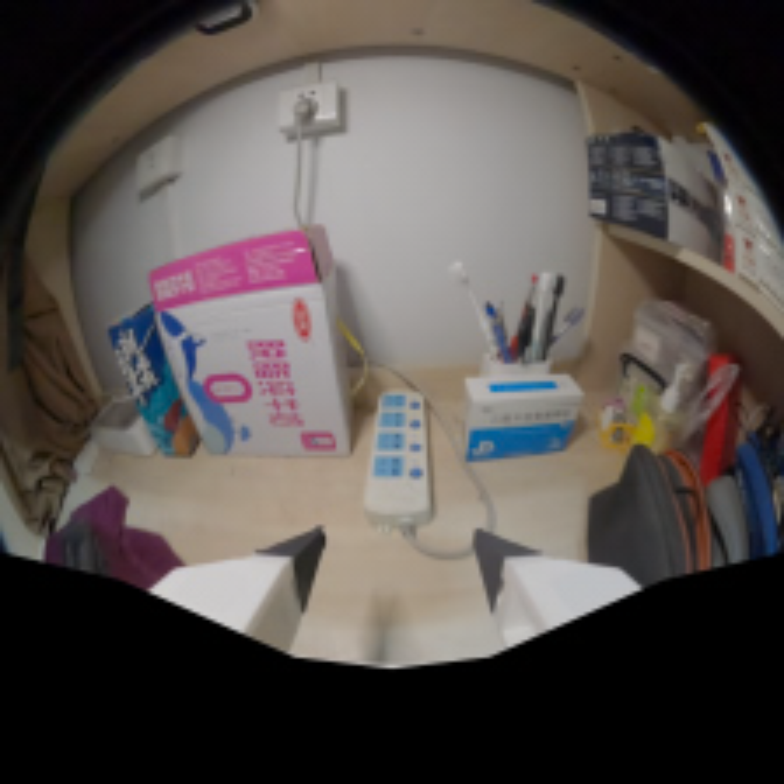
Operator: Jaw opening for the white power strip?
Robot: About 6.3 cm
Operator: What's the z-distance of the small blue-and-white box from the camera?
Robot: About 33.4 cm
